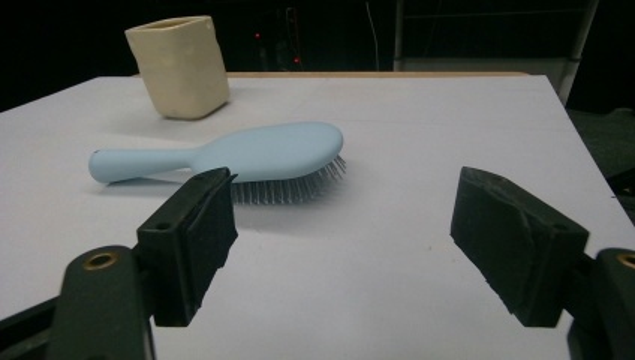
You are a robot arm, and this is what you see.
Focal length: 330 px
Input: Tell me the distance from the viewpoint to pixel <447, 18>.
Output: 1.50 metres
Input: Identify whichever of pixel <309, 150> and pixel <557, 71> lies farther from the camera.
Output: pixel <557, 71>
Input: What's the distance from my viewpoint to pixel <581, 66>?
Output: 1.41 metres
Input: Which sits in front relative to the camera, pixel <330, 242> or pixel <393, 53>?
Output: pixel <330, 242>
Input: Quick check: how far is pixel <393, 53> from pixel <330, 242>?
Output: 1.53 metres
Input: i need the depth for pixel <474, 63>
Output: 1.51 metres
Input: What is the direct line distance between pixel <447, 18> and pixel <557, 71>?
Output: 0.53 metres
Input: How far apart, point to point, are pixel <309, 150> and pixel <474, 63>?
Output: 1.58 metres
